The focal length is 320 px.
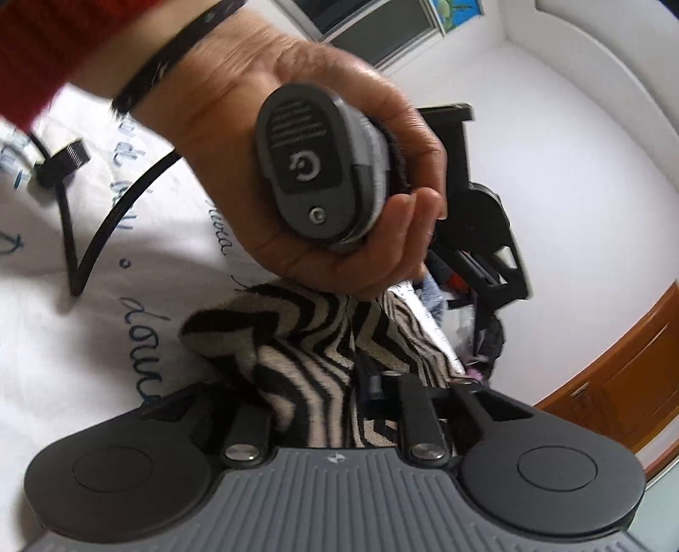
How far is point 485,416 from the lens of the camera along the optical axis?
67 mm

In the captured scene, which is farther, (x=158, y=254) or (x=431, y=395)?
(x=158, y=254)

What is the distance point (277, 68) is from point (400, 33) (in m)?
2.691

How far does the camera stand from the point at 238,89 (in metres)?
0.093

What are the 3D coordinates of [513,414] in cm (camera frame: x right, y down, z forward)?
(4.4, 3.3, 6.8)

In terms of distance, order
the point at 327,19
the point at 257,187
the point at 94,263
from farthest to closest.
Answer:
the point at 327,19, the point at 257,187, the point at 94,263

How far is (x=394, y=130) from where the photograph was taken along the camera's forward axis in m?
0.135

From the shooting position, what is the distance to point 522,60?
6.819ft

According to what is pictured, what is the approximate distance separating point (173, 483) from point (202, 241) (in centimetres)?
12.8

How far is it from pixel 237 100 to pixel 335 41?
239.5 centimetres

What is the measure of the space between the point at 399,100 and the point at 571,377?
2.331 meters

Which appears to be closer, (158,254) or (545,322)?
(158,254)

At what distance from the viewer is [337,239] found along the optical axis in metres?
0.104

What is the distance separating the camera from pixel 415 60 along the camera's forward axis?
2.152 meters

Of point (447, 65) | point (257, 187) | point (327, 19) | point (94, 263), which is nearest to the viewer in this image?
point (94, 263)

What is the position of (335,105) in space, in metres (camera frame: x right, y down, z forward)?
(-0.002, -0.052, 0.082)

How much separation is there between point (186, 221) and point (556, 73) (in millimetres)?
3353

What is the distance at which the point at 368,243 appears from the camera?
0.386 ft

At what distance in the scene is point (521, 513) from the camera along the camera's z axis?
0.035m

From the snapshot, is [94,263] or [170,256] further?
[170,256]

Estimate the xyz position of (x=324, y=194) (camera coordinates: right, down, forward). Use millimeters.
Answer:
(-5, -29, 97)

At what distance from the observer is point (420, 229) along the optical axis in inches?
4.75

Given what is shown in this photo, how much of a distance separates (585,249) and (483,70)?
1.848 metres
